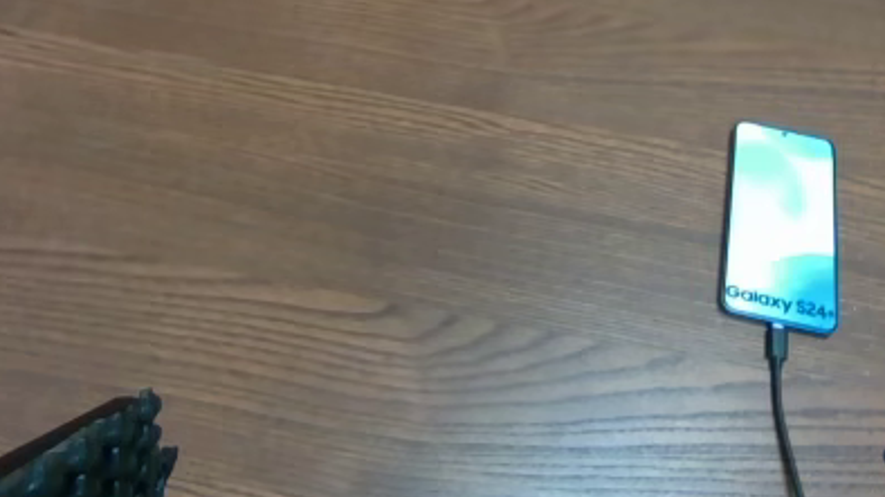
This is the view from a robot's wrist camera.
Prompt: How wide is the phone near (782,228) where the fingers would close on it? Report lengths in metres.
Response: 0.08

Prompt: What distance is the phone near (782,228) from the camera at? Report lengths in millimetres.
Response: 498

